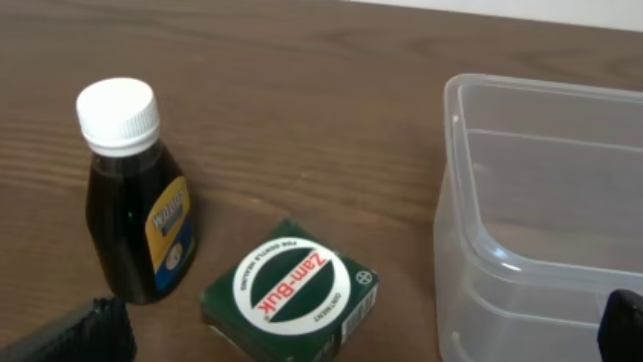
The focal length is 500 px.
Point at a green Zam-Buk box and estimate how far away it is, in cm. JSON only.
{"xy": [293, 301], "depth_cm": 23.2}
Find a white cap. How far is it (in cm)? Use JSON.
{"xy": [118, 117], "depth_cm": 19.7}
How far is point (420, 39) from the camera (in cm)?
52.3
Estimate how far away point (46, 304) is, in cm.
24.7
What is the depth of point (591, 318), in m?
0.197
